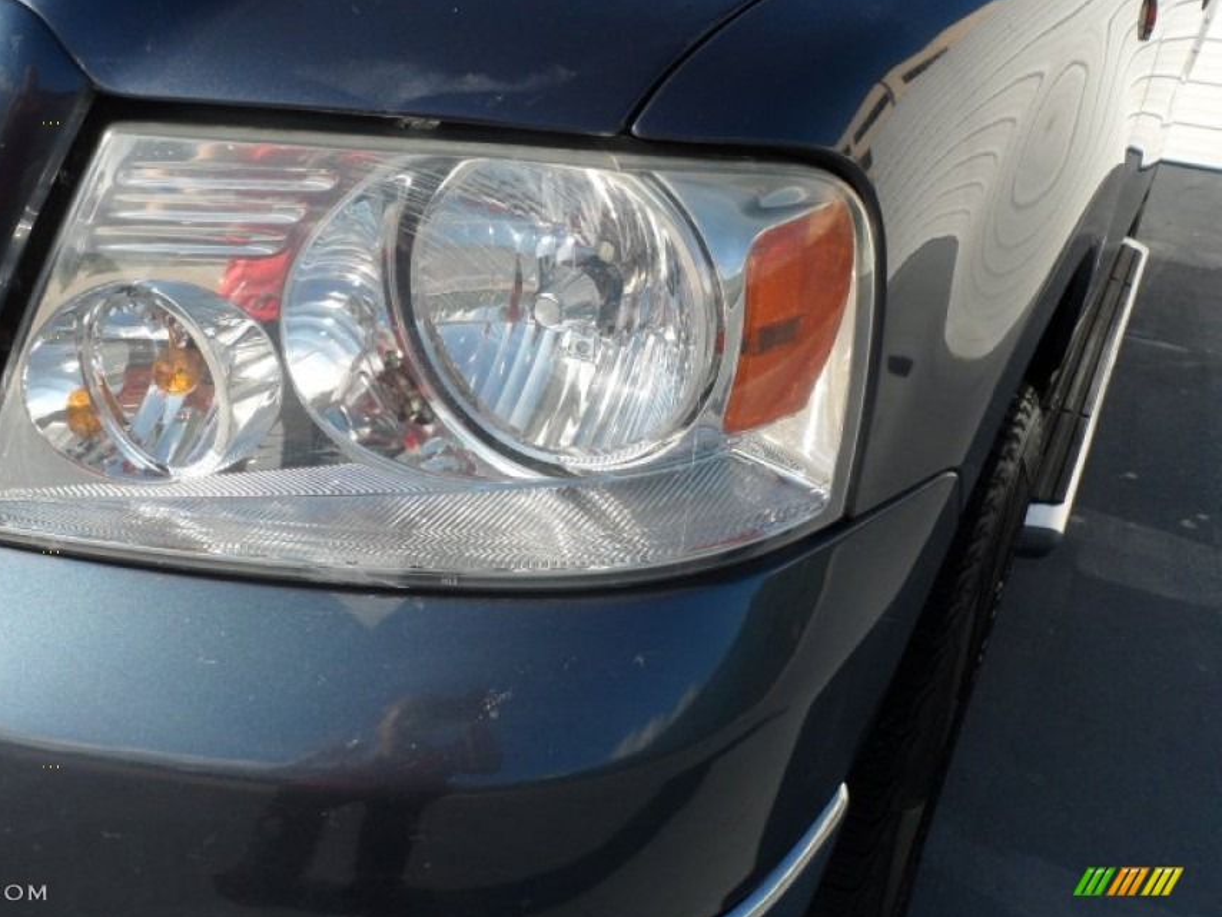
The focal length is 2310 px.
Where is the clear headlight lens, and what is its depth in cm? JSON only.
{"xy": [428, 364], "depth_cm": 124.5}
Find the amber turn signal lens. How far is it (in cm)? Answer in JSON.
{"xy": [792, 314], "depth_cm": 124.1}
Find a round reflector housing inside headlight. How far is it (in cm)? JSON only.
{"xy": [563, 309], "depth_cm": 125.1}
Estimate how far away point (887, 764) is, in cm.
154.0
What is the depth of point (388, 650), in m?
1.178
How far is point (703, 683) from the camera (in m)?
1.187
